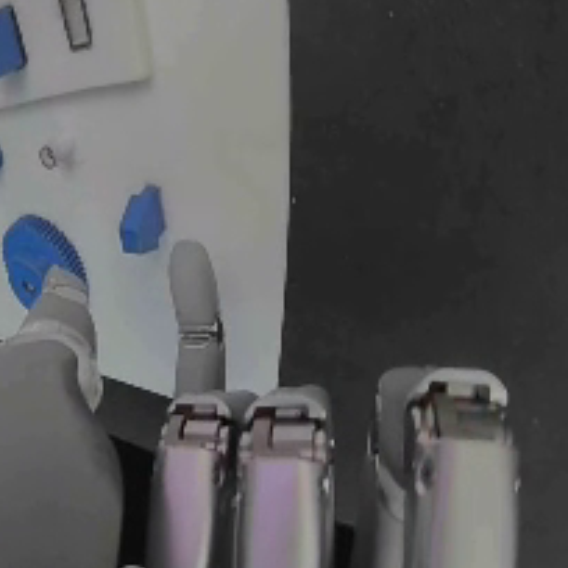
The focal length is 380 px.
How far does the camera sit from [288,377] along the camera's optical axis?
199 mm

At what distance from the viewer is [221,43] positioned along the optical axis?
126 mm

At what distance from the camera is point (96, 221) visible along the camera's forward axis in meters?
0.171

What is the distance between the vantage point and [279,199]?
0.153 meters

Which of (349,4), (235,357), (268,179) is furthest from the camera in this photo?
(235,357)

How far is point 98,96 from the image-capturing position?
139mm

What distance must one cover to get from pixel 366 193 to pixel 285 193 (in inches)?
1.24

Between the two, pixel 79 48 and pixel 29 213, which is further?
pixel 29 213

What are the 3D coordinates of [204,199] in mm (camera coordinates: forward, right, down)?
(158, -33, -30)

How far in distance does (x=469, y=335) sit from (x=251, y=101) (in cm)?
12.2

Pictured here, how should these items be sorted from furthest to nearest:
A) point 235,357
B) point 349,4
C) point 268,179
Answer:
point 235,357 → point 268,179 → point 349,4

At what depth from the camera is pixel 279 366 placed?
197mm

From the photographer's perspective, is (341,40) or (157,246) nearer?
(341,40)

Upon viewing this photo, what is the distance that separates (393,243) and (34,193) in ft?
0.583

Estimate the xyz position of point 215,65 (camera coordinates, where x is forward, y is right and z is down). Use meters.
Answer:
(0.130, -0.021, -0.065)

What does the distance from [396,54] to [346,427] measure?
0.150 metres

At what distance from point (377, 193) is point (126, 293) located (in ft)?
0.436

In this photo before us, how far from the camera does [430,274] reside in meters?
0.159

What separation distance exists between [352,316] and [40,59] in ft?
0.533

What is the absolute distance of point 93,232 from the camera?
175 mm

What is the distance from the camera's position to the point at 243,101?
13.6 cm

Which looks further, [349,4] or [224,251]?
[224,251]

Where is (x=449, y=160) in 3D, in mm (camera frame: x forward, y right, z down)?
(137, 63, -36)
